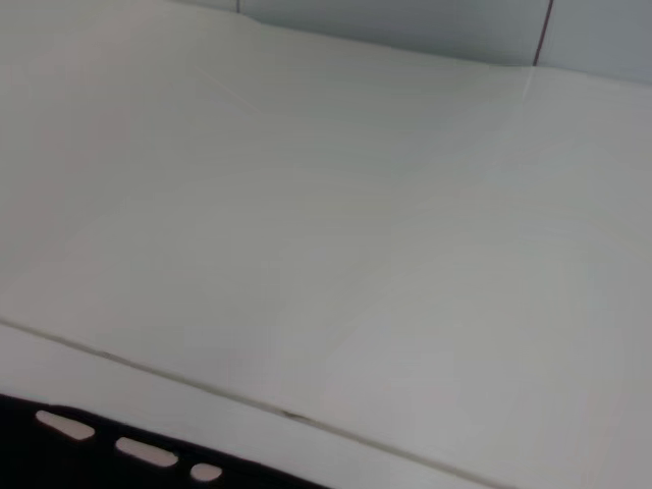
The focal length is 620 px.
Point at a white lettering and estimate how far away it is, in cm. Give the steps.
Location: (142, 451)
Edge pixels: (116, 442), (175, 463)
Apparent size = sqrt((175 - 116)**2 + (463 - 442)**2) = 63 px
Actual size ~ 3.2 cm
Depth = focal length * actual size / apparent size = 620 * 3.2 / 63 = 31.5 cm
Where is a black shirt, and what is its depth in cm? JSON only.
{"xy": [31, 465], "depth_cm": 29.2}
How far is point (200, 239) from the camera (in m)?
0.442
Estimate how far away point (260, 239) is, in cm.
44.7
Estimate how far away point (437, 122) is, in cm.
62.5
